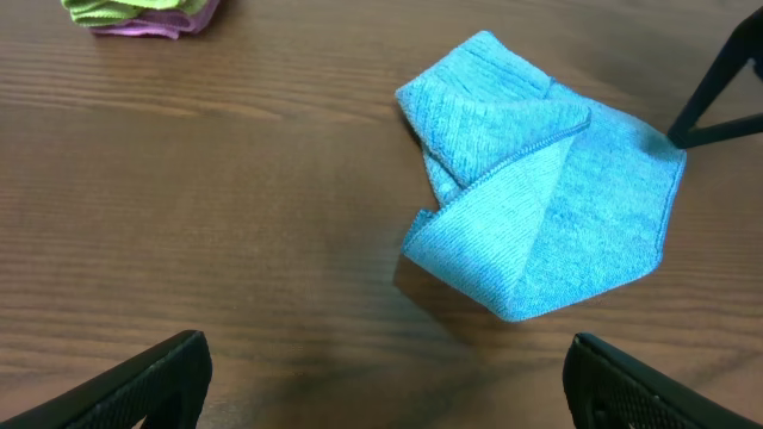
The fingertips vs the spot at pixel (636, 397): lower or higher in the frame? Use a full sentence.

The fingertips are higher in the frame.

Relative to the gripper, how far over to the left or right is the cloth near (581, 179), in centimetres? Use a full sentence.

In the left-right direction, the cloth near (581, 179) is displaced from the claw by 14.2 cm to the right.

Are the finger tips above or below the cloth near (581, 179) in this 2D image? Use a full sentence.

In the 2D image, the finger tips are below the cloth near (581, 179).

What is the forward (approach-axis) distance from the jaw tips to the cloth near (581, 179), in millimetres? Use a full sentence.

Along the gripper's pointing direction, the cloth near (581, 179) lies ahead of the fingertips by 191 mm.

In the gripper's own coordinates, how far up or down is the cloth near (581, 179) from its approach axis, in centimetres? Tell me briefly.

You'd move 2.7 cm down.

